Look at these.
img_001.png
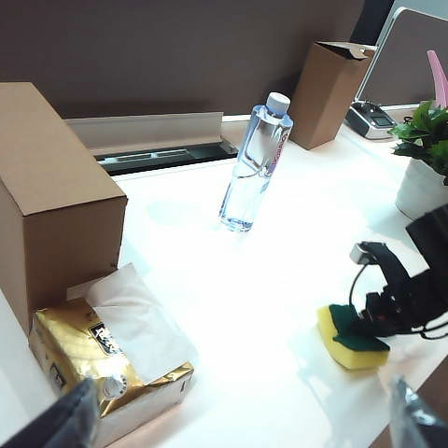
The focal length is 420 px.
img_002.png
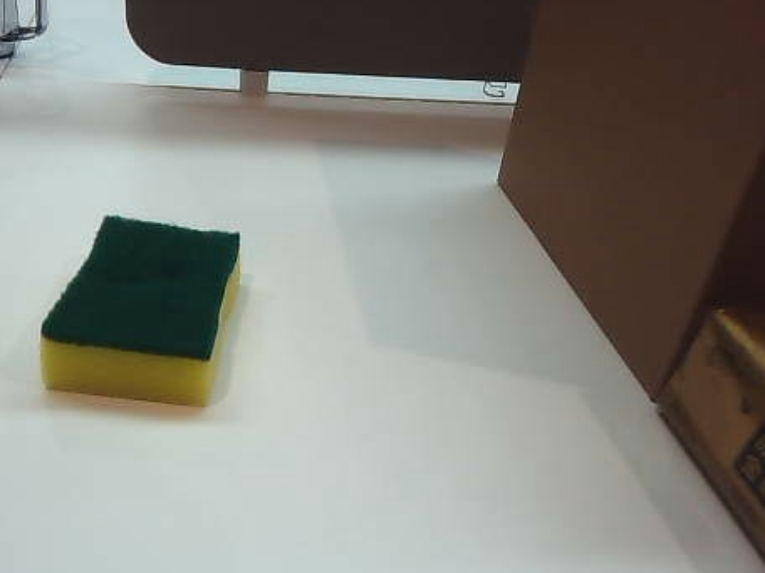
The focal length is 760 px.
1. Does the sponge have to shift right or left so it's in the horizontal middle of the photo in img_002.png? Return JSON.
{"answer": "right"}
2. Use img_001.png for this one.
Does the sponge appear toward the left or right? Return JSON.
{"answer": "right"}
